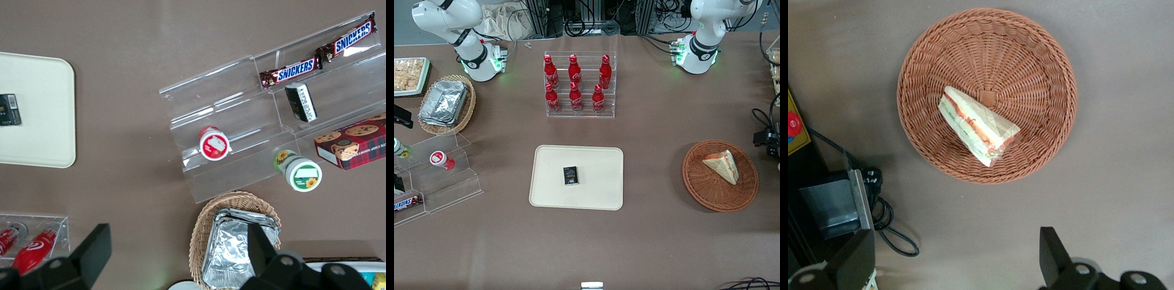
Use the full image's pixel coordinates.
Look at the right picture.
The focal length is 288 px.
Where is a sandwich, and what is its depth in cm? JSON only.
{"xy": [978, 124], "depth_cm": 43.3}
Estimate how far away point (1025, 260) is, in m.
0.638
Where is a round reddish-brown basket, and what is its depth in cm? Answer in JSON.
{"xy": [1040, 66], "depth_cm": 49.2}
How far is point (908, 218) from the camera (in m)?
0.603
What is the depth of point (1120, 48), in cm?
48.8
